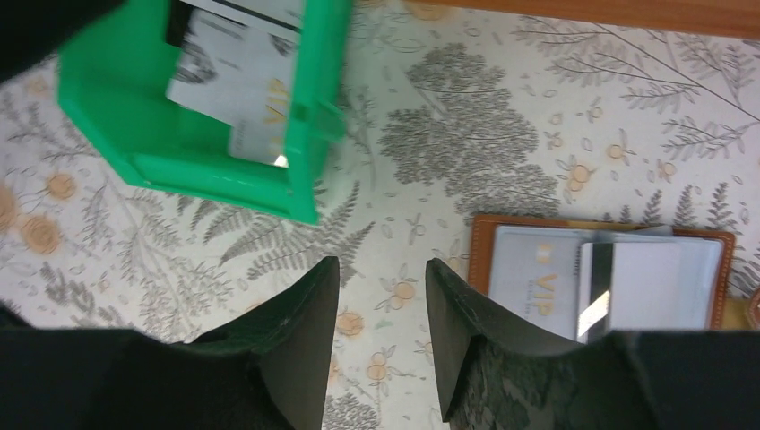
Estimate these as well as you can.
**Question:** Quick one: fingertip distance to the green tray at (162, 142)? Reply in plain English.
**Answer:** From the fingertips, the distance to the green tray comes to 6.2 inches.

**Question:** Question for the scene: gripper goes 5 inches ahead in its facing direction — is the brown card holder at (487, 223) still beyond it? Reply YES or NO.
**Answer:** NO.

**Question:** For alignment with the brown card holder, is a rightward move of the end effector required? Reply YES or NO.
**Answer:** YES.

